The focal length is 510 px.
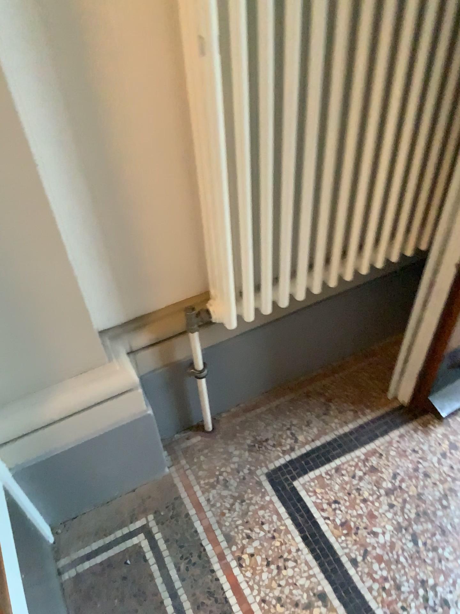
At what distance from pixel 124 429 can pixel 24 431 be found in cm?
22

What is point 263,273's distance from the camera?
1.10 meters

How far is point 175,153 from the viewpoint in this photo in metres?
0.96

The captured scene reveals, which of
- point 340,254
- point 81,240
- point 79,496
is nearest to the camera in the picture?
point 81,240

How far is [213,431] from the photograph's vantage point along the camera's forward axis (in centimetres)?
144

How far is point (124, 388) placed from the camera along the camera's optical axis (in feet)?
3.58

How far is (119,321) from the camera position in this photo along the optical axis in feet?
3.79

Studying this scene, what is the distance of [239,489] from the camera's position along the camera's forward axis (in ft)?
4.29

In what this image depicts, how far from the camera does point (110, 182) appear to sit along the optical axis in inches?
36.9

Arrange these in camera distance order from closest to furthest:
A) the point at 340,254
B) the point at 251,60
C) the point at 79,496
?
the point at 251,60 < the point at 340,254 < the point at 79,496

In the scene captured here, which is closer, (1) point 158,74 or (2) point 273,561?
(1) point 158,74

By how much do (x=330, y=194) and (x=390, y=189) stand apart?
160 mm

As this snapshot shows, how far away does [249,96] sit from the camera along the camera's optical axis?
0.83 meters

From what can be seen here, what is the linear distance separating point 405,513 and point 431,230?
696mm

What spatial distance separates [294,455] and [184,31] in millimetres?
1055

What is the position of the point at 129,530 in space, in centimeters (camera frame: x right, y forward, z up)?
(-24, 125, -56)

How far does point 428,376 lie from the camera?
1396 millimetres

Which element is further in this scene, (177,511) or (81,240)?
(177,511)

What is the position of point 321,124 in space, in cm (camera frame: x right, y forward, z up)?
(17, 93, 32)

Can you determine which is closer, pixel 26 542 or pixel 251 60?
pixel 251 60

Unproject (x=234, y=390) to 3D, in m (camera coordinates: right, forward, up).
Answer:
(0.02, 1.45, -0.26)

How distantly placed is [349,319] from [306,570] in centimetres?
69

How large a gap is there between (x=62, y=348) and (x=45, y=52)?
0.52m
